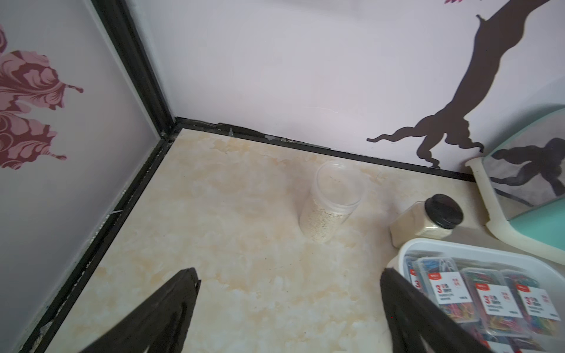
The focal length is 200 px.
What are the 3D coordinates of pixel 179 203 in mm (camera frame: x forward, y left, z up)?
(331, 175, -51)

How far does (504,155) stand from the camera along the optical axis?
378mm

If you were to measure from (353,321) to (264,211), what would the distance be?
19.2 cm

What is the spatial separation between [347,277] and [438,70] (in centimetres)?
34.9

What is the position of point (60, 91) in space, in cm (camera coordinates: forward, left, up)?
(26.4, 29.9, 10.0)

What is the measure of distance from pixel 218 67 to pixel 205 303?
36.0cm

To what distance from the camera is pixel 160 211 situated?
0.320 meters

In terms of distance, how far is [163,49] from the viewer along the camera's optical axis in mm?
357

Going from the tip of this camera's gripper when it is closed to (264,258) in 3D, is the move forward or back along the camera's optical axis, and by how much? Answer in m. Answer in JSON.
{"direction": "forward", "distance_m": 0.202}

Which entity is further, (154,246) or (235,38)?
(235,38)

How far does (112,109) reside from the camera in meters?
0.340

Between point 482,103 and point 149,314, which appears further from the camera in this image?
point 482,103

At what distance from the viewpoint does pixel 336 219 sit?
0.829ft

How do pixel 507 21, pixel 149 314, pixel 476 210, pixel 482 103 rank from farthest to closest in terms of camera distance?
pixel 476 210 > pixel 482 103 > pixel 507 21 > pixel 149 314

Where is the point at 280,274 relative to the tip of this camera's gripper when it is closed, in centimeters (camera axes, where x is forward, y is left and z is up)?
(19.2, 0.5, -9.0)

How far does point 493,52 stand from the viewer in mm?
304

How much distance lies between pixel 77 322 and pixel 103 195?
0.588 ft

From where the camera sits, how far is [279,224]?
329 mm

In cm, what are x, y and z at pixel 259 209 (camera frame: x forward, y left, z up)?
(34.0, 4.2, -6.3)

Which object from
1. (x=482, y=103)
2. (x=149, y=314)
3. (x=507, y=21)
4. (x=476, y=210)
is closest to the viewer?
(x=149, y=314)

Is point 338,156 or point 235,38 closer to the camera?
point 235,38

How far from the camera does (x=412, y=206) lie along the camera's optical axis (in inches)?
11.67

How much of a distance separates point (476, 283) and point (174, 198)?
0.457m

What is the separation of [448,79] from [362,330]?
396 millimetres

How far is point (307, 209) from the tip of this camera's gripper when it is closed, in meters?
0.189

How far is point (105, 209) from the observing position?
13.62 inches

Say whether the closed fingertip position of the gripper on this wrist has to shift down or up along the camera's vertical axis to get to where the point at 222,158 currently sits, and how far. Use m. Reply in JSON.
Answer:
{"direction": "up", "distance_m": 0.074}
